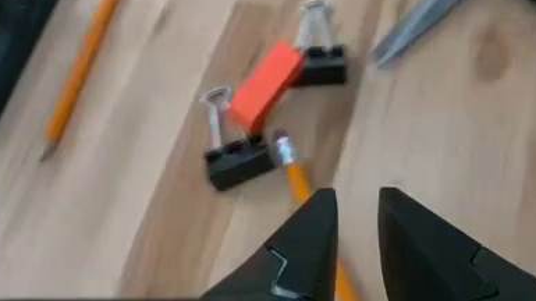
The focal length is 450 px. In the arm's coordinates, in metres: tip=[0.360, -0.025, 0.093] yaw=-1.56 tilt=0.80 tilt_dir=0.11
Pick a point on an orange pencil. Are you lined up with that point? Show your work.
Orange pencil: at (347, 296)
Where the gripper would land if it went straight down: (372, 278)
Error right in the picture ≈ -0.012 m
Error up in the picture ≈ -0.009 m
Picture right, in the arm's axes = (cos(yaw), sin(yaw)) = (cos(-1.56), sin(-1.56)) = (0.011, -1.000)
Picture up, in the arm's axes = (-sin(yaw), cos(yaw)) = (1.000, 0.011)
Move = error right × picture right + error up × picture up = -0.012 × (0.011, -1.000) + (-0.009) × (1.000, 0.011) = (-0.009, 0.012) m
New position = tip + move = (0.360, -0.025) + (-0.009, 0.012) = (0.351, -0.013) m
Length of the move = √((-0.009)² + 0.012²) = 0.015 m
Lined up (within 0.02 m)? 0.015 < 0.02, so yes
